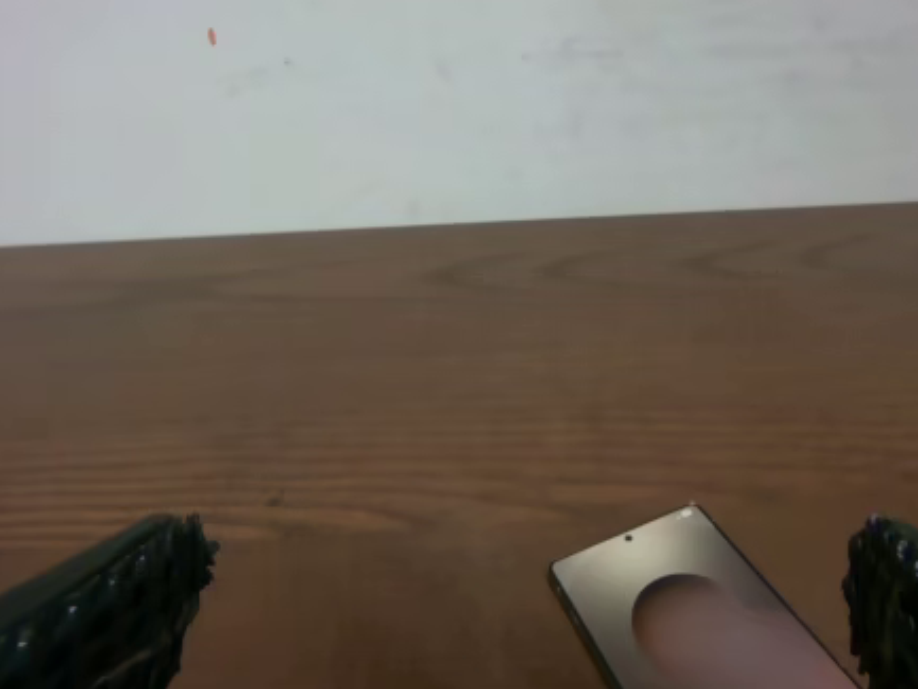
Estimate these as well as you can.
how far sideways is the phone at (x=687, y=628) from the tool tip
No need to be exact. About 6 cm to the right, I think.
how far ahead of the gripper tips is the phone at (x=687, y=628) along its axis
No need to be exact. 11 cm in the pointing direction.
